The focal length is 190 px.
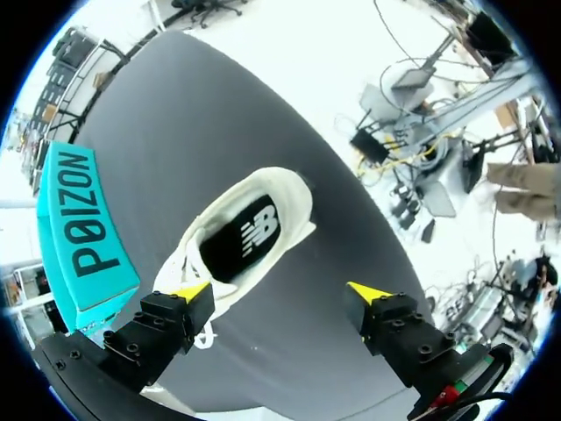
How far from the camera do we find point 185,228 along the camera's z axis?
245mm

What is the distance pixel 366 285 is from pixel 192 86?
0.43 metres

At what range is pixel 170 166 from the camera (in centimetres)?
24.6

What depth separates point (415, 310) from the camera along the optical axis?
0.06 meters

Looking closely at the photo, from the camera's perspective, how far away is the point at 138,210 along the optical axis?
25.4cm

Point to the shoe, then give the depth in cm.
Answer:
[244, 230], 19.9 cm

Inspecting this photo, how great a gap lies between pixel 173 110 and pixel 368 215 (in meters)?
0.35

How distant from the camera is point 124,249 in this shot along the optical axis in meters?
0.26

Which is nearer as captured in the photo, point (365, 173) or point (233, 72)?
point (233, 72)

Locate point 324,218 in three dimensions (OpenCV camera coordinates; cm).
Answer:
(5.5, 0.4, 22.8)

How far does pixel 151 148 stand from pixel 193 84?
0.447ft

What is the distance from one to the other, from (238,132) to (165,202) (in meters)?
0.15

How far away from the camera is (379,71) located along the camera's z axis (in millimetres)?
892

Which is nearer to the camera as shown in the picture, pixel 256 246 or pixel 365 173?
pixel 256 246

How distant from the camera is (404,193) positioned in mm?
783

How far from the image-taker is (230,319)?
0.795 feet

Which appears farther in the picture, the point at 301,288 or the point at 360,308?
the point at 301,288

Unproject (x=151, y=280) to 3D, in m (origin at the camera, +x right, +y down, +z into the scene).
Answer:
(-0.231, 0.115, 0.255)
